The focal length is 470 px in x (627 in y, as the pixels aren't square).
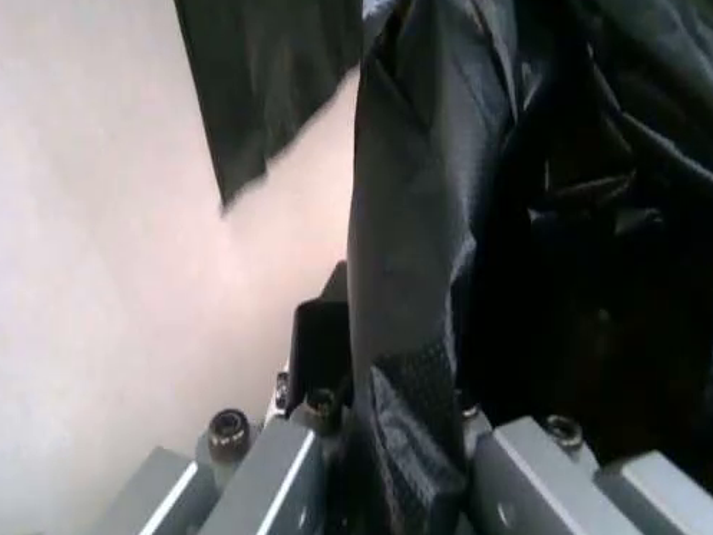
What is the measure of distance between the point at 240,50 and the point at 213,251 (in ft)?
0.50

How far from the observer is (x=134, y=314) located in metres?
0.29

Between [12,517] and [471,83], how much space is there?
40.1cm

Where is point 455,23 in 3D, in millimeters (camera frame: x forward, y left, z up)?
(100, -20, 38)

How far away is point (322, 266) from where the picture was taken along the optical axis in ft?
1.21

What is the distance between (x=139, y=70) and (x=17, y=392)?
0.18 m

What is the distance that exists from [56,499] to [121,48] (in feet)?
0.92

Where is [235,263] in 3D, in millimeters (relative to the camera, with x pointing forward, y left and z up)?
(315, 83, 2)

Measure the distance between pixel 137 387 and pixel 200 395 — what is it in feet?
0.18

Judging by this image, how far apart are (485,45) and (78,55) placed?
18.5cm

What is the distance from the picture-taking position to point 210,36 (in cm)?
15.3

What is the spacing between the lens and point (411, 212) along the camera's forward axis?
0.315 feet

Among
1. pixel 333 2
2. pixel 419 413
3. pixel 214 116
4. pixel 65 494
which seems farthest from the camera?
pixel 65 494

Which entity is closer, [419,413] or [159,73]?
[419,413]

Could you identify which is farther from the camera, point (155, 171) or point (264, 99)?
point (155, 171)

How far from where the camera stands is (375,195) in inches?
3.89

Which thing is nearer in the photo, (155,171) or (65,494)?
(155,171)

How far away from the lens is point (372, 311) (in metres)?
0.09

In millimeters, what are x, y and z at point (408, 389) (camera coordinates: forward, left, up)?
(89, -10, -18)

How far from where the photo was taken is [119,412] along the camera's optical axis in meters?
0.33

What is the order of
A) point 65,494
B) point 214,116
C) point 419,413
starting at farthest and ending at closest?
point 65,494
point 214,116
point 419,413

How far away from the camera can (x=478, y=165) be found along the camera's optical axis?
0.10 metres

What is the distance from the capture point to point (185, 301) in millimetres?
310
